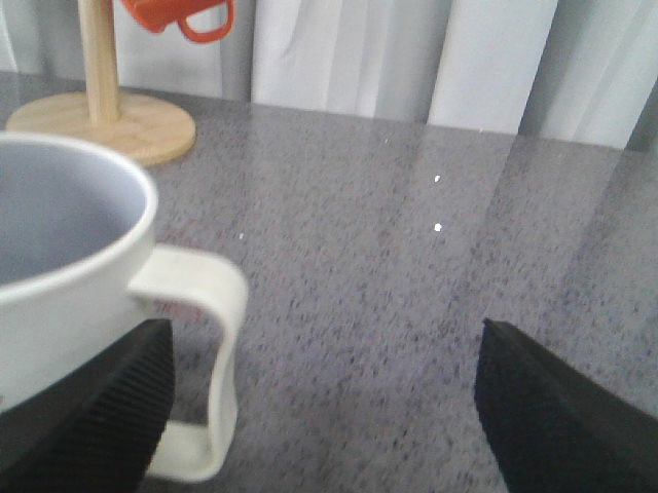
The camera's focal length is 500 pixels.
From the viewpoint of this photo, the point at x=245, y=403 is 200 mm away.
The segment joining the point at x=231, y=233 and the point at x=245, y=403 has a length of 123 mm.
Of the point at x=231, y=233 and the point at x=614, y=250, the more distant from the viewpoint is the point at x=614, y=250.
The estimated depth of the point at x=422, y=137 from the camera is 487 mm.
The estimated depth of the point at x=447, y=475 from the camera is 186 mm.
The point at x=278, y=74 appears at a camera distance of 493 mm.
